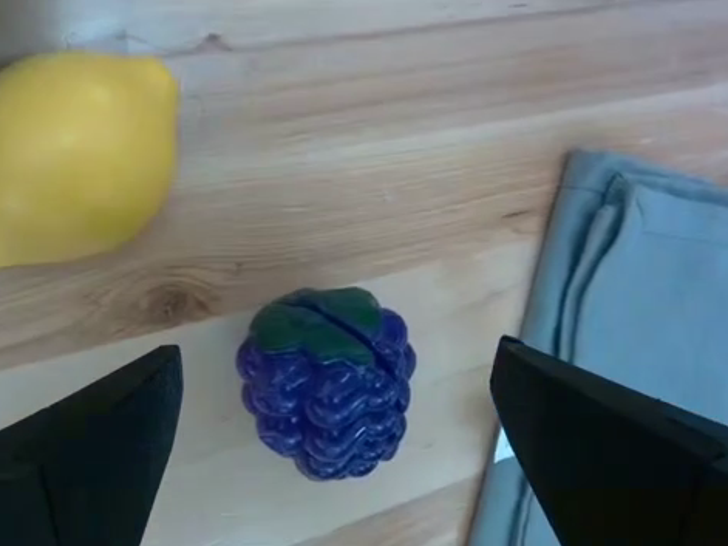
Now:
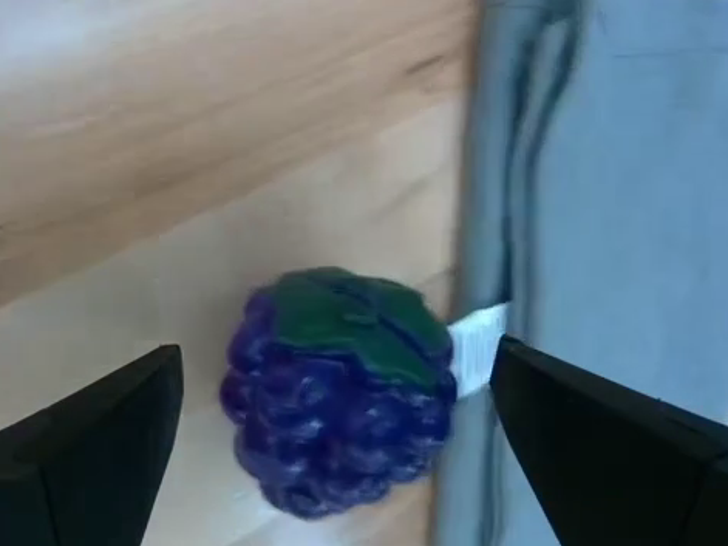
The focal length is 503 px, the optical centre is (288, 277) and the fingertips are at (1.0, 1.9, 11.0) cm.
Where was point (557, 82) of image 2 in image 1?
[606, 243]
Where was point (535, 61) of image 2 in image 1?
[592, 226]
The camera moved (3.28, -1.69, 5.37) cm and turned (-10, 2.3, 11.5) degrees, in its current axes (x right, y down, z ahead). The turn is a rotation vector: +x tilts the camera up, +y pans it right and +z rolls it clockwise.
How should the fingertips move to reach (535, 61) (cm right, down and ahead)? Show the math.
In image 1: (592, 226)
Lens distortion: small, but the shift is too small to rely on once the turn is undone
Depth ~ 12.0 cm
Right of the camera = (x - centre x) * depth / focal length = (535 - 288) * 12.0 / 503 = 5.9 cm
Down from the camera = (y - centre y) * depth / focal length = (61 - 277) * 12.0 / 503 = -5.2 cm
From the fingertips = (right, down, depth) - fingertips = (5.9, -5.2, 12.0) - (1.0, 1.9, 11.0) = (4.9, -7.1, 1.0) cm
Between the fingers? no
